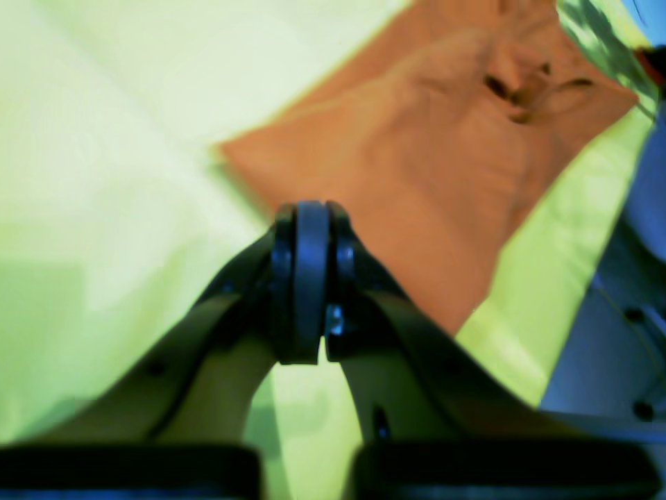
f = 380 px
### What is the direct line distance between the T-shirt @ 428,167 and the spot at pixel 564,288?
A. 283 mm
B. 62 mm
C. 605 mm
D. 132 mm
D. 132 mm

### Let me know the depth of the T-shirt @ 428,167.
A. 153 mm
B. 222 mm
B. 222 mm

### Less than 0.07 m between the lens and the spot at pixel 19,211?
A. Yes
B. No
B. No

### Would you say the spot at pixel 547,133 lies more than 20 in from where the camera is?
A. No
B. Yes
A. No

